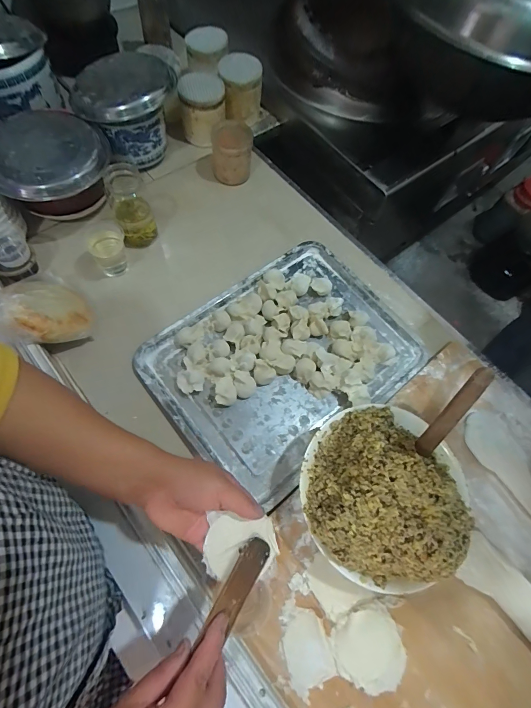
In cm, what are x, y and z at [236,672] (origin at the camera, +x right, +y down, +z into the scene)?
(-3.3, 36.1, 39.0)

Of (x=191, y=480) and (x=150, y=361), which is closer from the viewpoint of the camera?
(x=191, y=480)

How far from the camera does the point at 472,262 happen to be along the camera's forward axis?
1.705m

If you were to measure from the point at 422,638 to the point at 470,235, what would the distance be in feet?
6.389

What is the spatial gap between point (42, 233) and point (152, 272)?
0.673 ft

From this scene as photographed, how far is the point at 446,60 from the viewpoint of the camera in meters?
0.671

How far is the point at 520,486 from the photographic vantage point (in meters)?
0.529

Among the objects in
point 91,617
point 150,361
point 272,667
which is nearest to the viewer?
point 91,617

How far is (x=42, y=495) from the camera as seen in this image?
1.049ft

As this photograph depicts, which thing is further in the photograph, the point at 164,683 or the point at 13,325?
the point at 13,325

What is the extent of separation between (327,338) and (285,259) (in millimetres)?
180

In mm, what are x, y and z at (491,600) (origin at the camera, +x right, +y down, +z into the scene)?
(311, 339, 473)

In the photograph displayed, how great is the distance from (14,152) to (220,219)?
364mm

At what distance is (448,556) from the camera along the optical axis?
36.1 cm

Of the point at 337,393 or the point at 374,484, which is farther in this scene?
the point at 337,393

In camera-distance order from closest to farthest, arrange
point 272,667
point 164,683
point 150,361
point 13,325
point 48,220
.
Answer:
1. point 164,683
2. point 272,667
3. point 13,325
4. point 150,361
5. point 48,220

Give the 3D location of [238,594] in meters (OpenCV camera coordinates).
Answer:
(-0.026, 0.230, 0.329)

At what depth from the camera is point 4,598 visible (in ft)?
0.750

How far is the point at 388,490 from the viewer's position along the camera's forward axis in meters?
0.370

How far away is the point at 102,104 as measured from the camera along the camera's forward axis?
60.2 cm

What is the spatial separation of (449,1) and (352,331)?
0.748 meters

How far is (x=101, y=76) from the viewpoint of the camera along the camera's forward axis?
67.0cm

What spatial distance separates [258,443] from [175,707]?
31.1 cm
